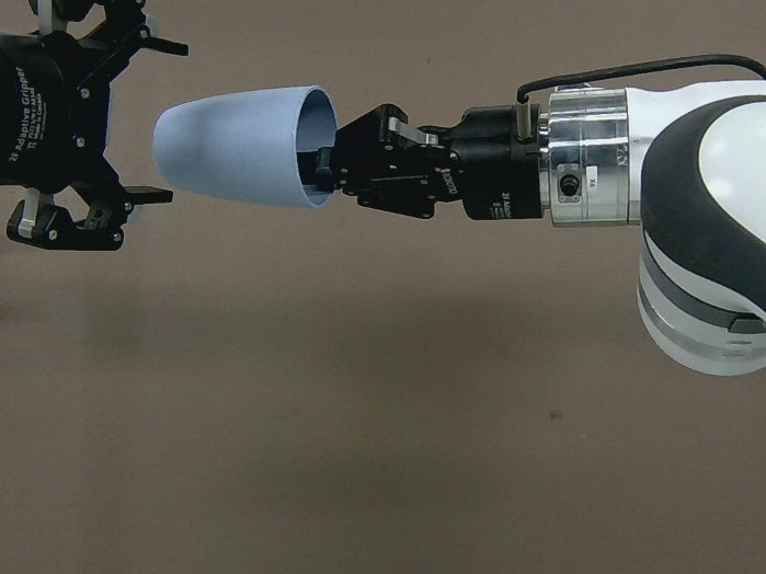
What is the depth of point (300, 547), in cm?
81.8
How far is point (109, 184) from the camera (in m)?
0.418
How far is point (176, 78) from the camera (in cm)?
87.4
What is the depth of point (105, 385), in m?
0.836
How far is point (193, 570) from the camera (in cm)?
81.7
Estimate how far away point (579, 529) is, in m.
0.825
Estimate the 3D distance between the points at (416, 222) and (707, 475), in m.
0.432
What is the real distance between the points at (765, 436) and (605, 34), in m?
0.494
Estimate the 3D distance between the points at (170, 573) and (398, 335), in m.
0.359
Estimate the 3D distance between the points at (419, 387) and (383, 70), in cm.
36.9
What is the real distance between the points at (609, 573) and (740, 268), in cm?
61.3
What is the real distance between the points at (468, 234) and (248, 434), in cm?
33.4
